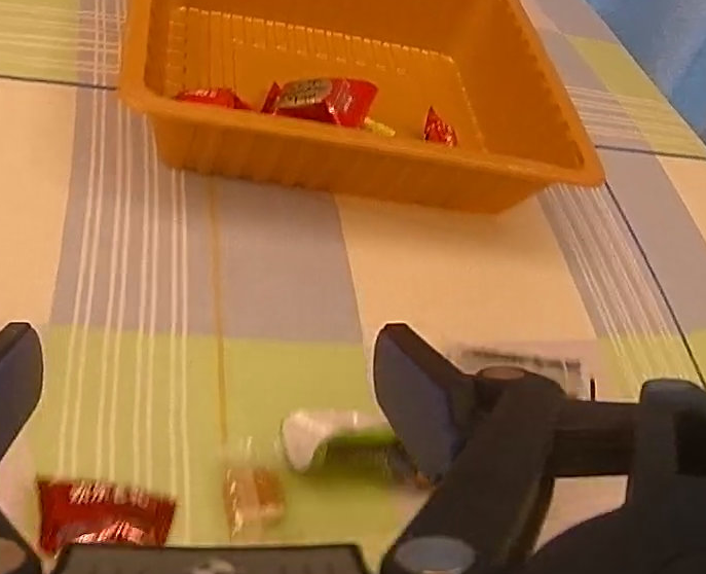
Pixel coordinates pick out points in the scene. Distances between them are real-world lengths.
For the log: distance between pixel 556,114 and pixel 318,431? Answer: 26.4cm
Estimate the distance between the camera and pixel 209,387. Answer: 32.5cm
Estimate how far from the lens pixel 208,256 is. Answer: 37.1cm
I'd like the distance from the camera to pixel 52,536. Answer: 24.7cm
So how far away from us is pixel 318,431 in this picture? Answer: 29.7cm
